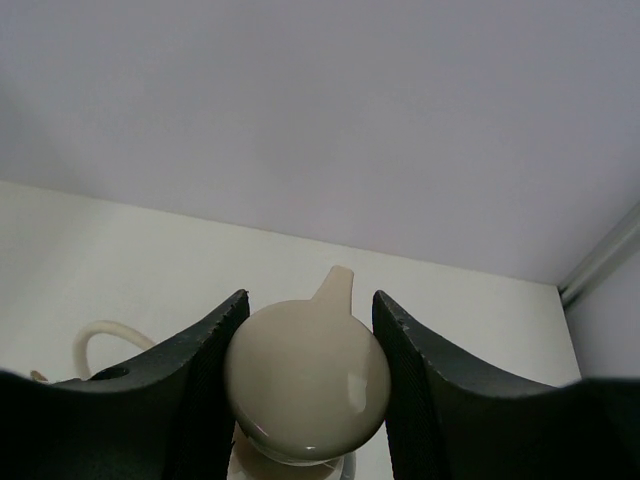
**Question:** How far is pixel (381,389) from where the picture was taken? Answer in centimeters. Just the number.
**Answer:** 10.2

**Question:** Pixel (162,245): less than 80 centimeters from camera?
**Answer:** Yes

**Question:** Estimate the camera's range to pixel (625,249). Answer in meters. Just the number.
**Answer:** 0.566

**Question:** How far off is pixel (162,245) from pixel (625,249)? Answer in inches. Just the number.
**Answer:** 28.4

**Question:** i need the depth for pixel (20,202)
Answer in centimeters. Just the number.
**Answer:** 70.2

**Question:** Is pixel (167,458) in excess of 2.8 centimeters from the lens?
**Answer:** Yes

